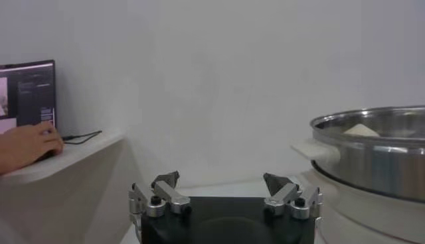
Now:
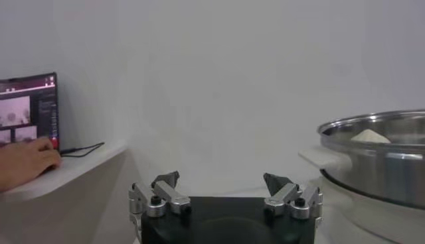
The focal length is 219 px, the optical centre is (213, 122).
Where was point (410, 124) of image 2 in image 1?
[400, 120]
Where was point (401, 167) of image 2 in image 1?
[387, 159]
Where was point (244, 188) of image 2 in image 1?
[238, 179]
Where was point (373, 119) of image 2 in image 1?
[365, 114]
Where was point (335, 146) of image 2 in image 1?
[326, 138]
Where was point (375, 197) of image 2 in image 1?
[361, 188]
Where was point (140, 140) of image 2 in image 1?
[137, 130]
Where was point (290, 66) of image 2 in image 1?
[288, 60]
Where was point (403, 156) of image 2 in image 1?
[389, 149]
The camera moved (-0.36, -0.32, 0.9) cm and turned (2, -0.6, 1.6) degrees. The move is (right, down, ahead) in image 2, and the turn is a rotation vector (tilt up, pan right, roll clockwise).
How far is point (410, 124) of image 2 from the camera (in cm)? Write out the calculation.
Match in image 1: (400, 120)
Lens distortion: small
Without the rotation = (400, 120) rotated by (-2, 0.6, -1.6) degrees = (404, 122)
Shift in x = 404 − 410 = -6 px, too small to triangulate
Estimated depth ≈ 42.3 cm
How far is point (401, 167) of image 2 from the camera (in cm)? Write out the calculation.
Match in image 1: (387, 159)
Lens distortion: small
Without the rotation = (387, 159) rotated by (-2, 0.6, -1.6) degrees = (393, 162)
Shift in x = 393 − 401 = -8 px, too small to triangulate
Estimated depth ≈ 25.3 cm
